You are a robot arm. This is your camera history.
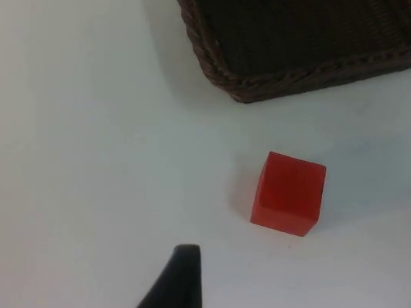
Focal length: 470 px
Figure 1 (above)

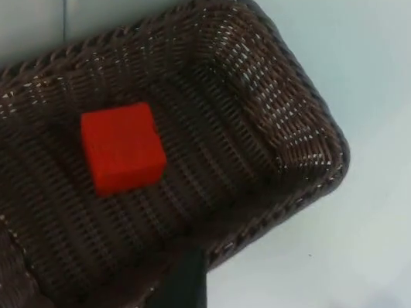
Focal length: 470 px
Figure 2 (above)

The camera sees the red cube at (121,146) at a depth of 33 cm.
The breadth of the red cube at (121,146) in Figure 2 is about 5 cm.
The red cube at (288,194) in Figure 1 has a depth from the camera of 38 cm.
